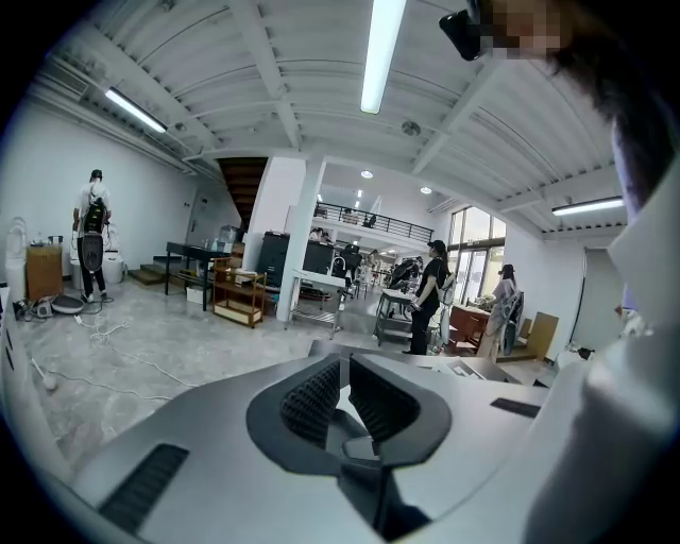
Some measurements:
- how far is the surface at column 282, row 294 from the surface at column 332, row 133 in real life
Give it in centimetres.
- 252.4 centimetres
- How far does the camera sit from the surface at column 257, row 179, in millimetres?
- 3003 millimetres
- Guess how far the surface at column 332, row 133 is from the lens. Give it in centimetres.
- 194.1 centimetres
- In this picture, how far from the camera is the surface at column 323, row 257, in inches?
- 105.1 inches
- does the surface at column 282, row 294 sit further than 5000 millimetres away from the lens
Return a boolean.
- false
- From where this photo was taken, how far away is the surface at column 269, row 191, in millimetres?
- 2607 millimetres
